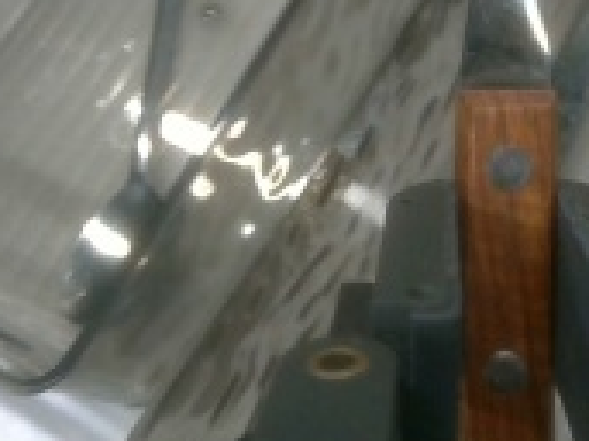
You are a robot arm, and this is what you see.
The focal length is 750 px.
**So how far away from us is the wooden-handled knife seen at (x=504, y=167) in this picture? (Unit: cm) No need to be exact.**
8

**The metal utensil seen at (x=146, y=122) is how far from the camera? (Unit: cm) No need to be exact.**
28

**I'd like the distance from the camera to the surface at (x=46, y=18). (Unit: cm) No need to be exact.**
31

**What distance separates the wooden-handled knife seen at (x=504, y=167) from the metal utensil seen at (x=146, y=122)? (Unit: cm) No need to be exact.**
22

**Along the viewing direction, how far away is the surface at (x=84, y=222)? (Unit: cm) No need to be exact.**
28

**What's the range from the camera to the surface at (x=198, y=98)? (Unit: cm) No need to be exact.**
28

